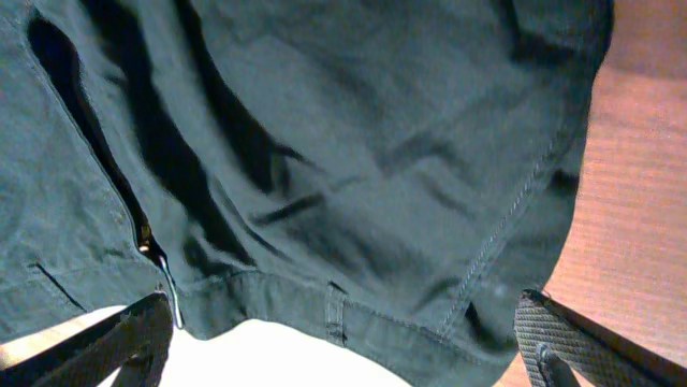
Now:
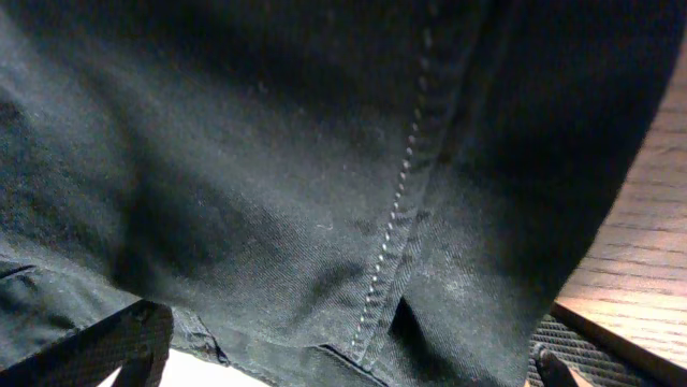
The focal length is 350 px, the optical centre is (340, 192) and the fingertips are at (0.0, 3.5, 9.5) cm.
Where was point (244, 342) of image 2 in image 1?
[368, 328]
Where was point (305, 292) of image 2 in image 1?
[424, 292]
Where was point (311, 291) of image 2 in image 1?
[431, 291]
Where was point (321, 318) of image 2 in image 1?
[433, 305]
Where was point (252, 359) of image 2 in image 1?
[367, 340]
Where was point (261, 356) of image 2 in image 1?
[374, 337]
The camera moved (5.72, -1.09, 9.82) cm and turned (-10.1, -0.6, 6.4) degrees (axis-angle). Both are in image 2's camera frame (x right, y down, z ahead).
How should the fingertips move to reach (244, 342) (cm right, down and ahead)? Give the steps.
Match in image 1: (368, 328)
Lens distortion: small
With the camera's turn undone = (368, 328) rotated by (10.1, 0.6, -6.4) degrees = (381, 257)
Shift in x = 381 - 244 = 137 px
Pixels from centre = 381 - 340 = 41 px
Depth = (focal length · move right - pixels from centre · move ahead) / shift = (350 · 5.72 - 41 · 9.82) / 137 = (2002 - 402.62) / 137 = 1599.38 / 137 = 11.7 cm
Right of the camera = (x - centre x) · depth / focal length = (244 - 340) · 11.7 / 350 = -3.2 cm
Down from the camera = (y - centre y) · depth / focal length = (342 - 192) · 11.7 / 350 = 5.0 cm
Offset = (right, down, depth) - fingertips = (-3.2, 5.0, 11.7) - (0.0, 3.5, 9.5) = (-3.2, 1.5, 2.2) cm
Would closing now pinch that exact spot? no
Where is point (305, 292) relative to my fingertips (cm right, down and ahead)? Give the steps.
Match in image 1: (424, 292)
Lens distortion: small
With the camera's turn undone = (424, 292) rotated by (10.1, 0.6, -6.4) degrees = (432, 218)
Shift in x = 432 - 305 = 127 px
Pixels from centre = 432 - 340 = 92 px
Depth = (focal length · move right - pixels from centre · move ahead) / shift = (350 · 5.72 - 92 · 9.82) / 127 = (2002 - 903.44) / 127 = 1098.56 / 127 = 8.7 cm
Right of the camera = (x - centre x) · depth / focal length = (305 - 340) · 8.7 / 350 = -0.9 cm
Down from the camera = (y - centre y) · depth / focal length = (292 - 192) · 8.7 / 350 = 2.5 cm
Offset = (right, down, depth) - fingertips = (-0.9, 2.5, 8.7) - (0.0, 3.5, 9.5) = (-0.9, -1.0, -0.8) cm
Would closing now pinch that exact spot? maybe
